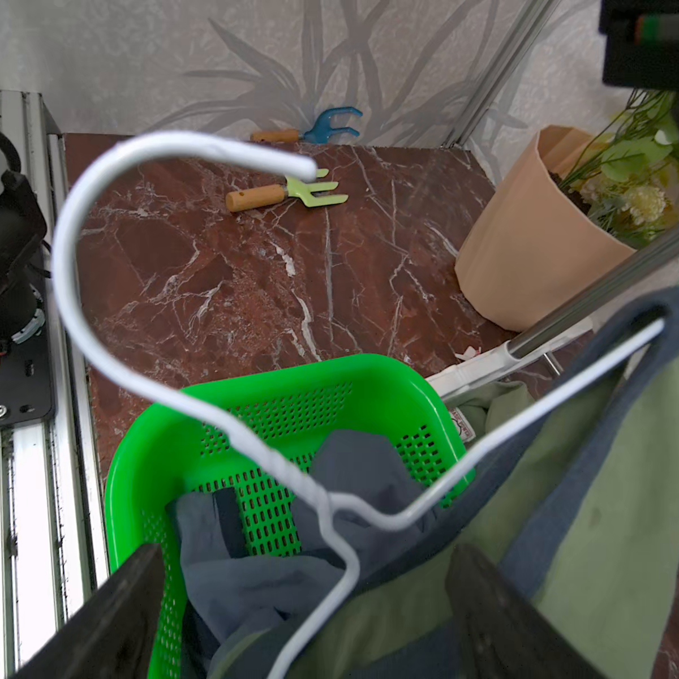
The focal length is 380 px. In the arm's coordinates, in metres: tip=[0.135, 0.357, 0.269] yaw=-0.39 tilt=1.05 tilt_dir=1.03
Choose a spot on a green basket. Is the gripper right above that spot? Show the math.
Green basket: pixel (363, 392)
Going straight down, the gripper lands at: (227, 587)
Gap right in the image: about 0.105 m
Gap up in the image: about 0.145 m
Image right, in the arm's axes = (cos(yaw), sin(yaw)) = (cos(-0.39), sin(-0.39)) = (0.925, -0.380)
Image up, in the arm's axes = (-sin(yaw), cos(yaw)) = (0.380, 0.925)
Move = gap right * image right + gap up * image up = 0.105 * (0.925, -0.380) + 0.145 * (0.380, 0.925) = (0.152, 0.094) m
New position = tip + move = (0.135, 0.357) + (0.152, 0.094) = (0.287, 0.451) m
Length of the move = sqrt(0.152^2 + 0.094^2) = 0.179 m
Lined up (within 0.02 m)? 0.179 >= 0.02, so no
